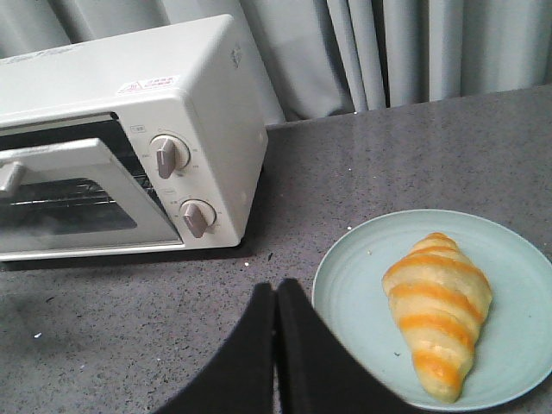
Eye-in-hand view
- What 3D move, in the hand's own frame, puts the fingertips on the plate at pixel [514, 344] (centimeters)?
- 18.3 centimetres right, 15.1 centimetres down and 16.7 centimetres forward to reach the plate.
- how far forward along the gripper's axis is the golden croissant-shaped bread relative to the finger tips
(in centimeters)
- Approx. 18.0 centimetres.
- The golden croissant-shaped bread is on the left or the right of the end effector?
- For the golden croissant-shaped bread, it's right.
